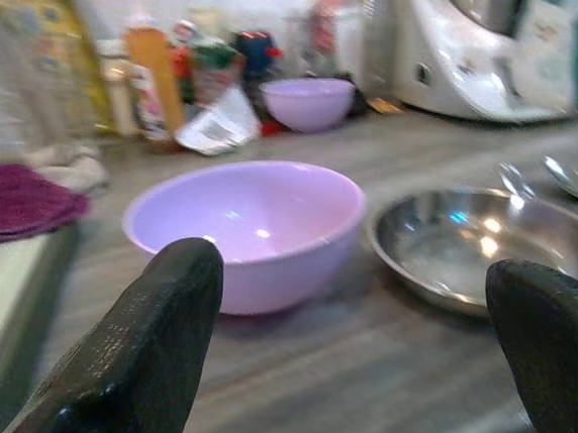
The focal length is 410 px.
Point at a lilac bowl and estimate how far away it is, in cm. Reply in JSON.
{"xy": [246, 228], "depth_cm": 30.5}
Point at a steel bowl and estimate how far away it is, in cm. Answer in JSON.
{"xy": [495, 237], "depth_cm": 31.4}
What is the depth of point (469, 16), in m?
0.624
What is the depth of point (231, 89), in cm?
59.6
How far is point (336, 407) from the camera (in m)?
0.198
